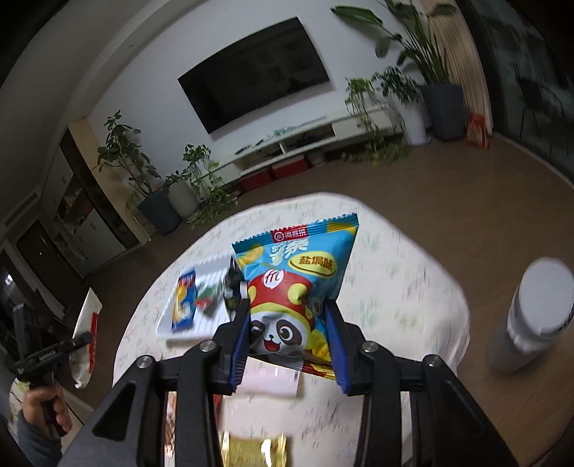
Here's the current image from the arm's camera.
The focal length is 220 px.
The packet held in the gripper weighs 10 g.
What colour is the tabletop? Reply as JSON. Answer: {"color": "white"}
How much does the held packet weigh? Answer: The held packet weighs 10 g.
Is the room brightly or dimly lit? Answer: Rather dimly lit
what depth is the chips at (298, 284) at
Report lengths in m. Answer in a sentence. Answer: The picture puts the chips at (298, 284) at a depth of 0.10 meters.
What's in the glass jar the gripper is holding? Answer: It's a shiny packet, not a glass jar
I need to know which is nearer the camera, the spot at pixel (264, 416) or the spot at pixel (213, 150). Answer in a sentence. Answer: Between the spot at pixel (213, 150) and the spot at pixel (264, 416), the nearer to the camera turns out to be the spot at pixel (264, 416).
